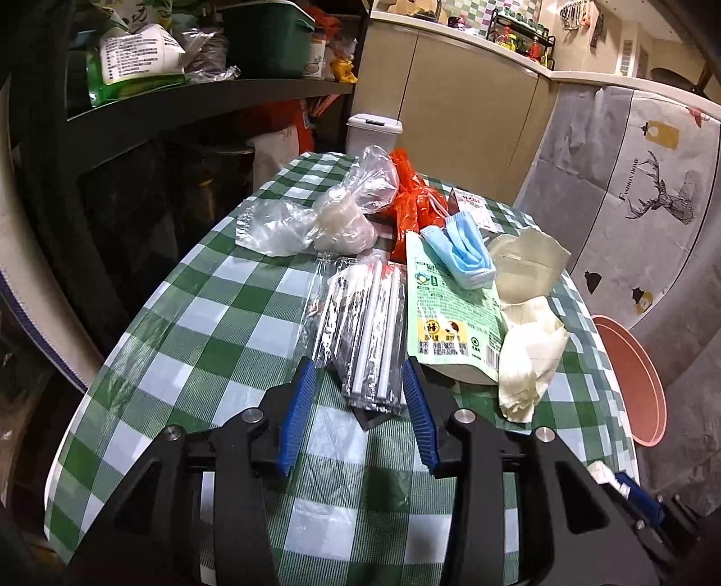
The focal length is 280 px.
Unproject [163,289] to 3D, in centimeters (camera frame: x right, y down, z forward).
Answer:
(-16.4, -0.3, 18.8)

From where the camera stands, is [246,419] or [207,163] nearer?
[246,419]

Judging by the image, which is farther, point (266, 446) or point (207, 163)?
point (207, 163)

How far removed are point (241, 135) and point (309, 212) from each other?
0.382m

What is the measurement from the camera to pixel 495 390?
0.180 meters

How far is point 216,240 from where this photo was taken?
248 mm

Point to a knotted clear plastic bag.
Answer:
(329,217)

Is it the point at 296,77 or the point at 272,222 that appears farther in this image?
the point at 296,77

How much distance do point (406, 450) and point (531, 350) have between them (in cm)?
10.1

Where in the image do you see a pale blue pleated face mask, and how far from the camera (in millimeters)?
(464, 253), 198 millimeters

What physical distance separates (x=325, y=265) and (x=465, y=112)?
3.674 feet

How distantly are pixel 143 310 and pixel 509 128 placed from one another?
4.423 feet

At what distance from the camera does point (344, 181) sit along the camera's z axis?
25.7 centimetres

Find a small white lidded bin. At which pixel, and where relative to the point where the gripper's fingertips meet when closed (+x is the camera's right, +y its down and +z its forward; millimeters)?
(374,135), offset (47, -583, 722)

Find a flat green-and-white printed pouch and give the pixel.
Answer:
(451,316)

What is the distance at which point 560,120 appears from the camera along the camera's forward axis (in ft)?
2.300

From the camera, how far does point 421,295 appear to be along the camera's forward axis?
188mm

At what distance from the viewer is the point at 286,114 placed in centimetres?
62.0

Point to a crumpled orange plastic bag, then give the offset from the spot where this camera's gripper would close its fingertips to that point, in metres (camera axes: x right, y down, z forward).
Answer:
[410,203], offset (0.050, -0.125, 0.133)

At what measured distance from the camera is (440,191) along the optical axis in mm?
463

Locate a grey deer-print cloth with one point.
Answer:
(640, 199)

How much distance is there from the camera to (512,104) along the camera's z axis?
854mm

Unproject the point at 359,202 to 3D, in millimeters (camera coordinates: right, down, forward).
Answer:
(-1, -89, 260)
